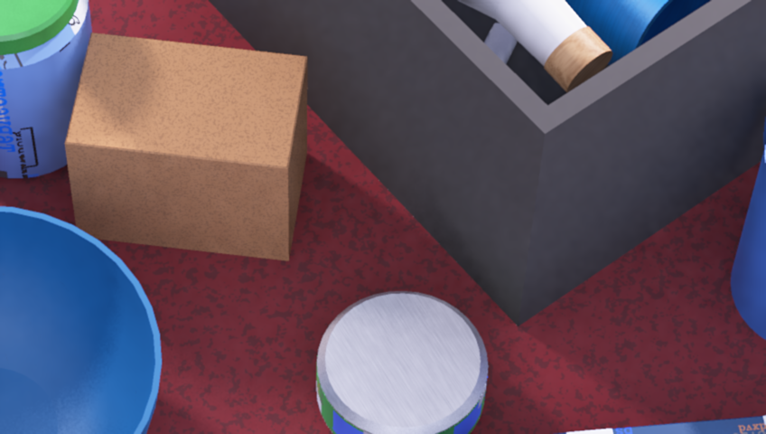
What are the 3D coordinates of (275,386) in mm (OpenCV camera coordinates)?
(-54, 86, 1242)

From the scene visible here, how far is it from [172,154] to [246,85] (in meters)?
0.056

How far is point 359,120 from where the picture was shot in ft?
4.244

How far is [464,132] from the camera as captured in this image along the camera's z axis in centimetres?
119.5

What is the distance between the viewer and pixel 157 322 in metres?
1.262

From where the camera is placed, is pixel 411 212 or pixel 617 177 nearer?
pixel 617 177

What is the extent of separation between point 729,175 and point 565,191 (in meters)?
0.161

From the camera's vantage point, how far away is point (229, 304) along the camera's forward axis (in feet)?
4.163

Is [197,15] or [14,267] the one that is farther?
[197,15]

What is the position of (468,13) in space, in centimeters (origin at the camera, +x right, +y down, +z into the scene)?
(4.8, -11.5, 137.7)

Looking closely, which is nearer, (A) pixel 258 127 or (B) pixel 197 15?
(A) pixel 258 127

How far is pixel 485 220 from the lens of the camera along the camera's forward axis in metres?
1.229

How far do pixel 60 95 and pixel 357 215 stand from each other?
0.558 ft

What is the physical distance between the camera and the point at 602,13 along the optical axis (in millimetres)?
1247

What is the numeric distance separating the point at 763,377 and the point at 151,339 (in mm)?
316

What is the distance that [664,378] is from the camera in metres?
1.251

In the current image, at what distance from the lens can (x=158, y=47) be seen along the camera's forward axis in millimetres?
1253
